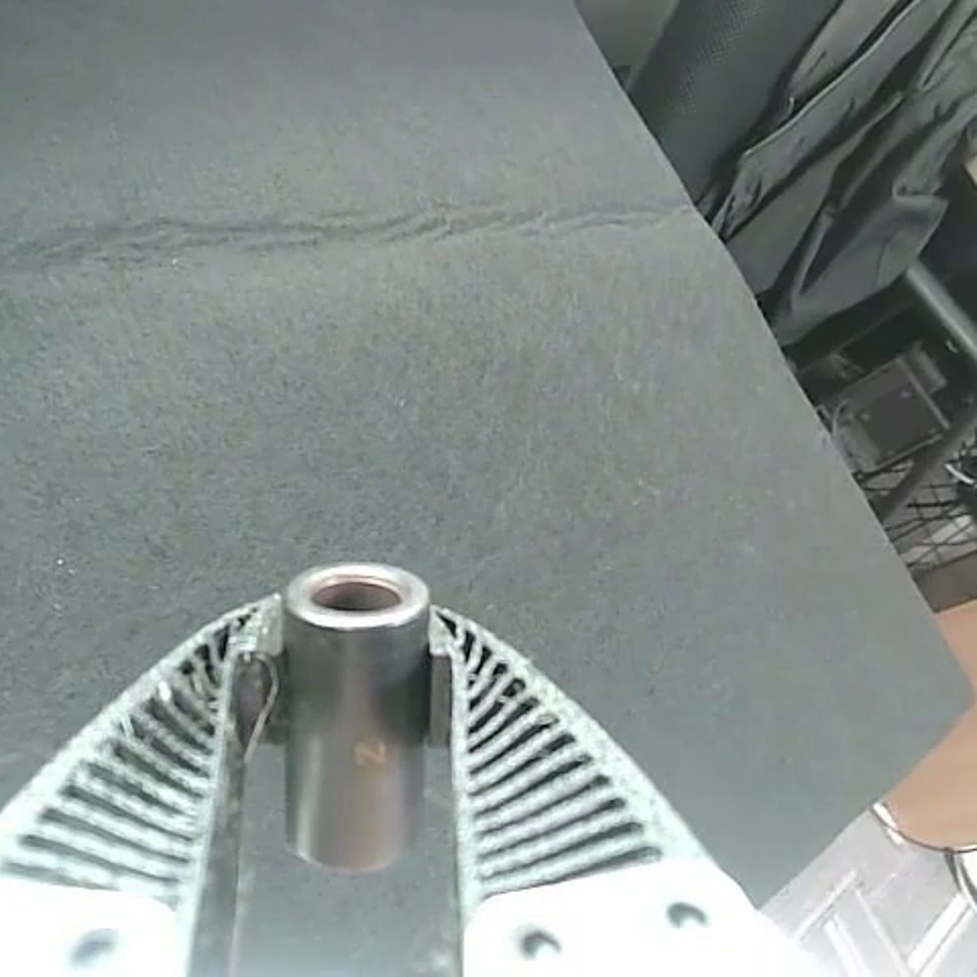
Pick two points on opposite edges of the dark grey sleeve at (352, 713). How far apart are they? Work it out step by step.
Actual size ≈ 4.4 cm
Edges: (352, 562), (352, 870)
Apparent size = 870 − 562 = 308 px
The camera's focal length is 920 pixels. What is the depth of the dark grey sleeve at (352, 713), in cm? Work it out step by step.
Distance from the camera = focal length × actual size ÷ apparent size = 920 × 4.4 ÷ 308 = 13.1 cm
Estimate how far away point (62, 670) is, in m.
0.250
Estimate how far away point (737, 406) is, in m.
0.471
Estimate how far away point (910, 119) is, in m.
0.822
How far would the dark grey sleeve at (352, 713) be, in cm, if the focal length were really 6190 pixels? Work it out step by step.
Distance from the camera = focal length × actual size ÷ apparent size = 6190 × 4.4 ÷ 308 = 88.4 cm
